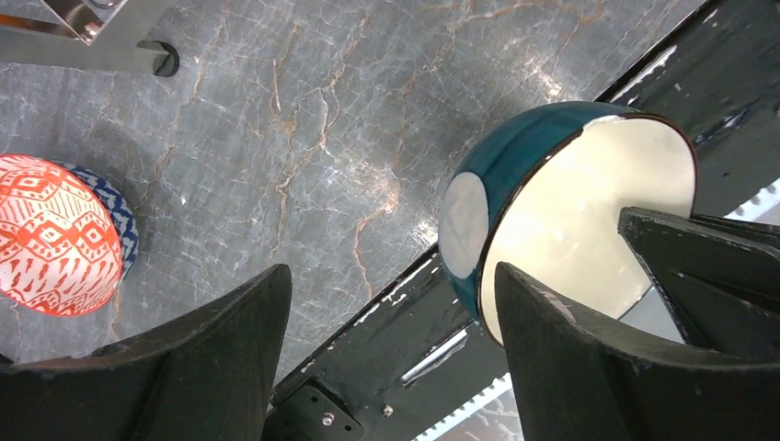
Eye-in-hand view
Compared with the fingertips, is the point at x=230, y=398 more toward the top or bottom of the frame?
bottom
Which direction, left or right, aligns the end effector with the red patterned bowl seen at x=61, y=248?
left
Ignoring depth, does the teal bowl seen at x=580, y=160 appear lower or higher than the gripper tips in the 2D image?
higher
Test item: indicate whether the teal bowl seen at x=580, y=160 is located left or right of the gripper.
right
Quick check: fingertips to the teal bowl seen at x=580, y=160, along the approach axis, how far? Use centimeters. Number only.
5.4
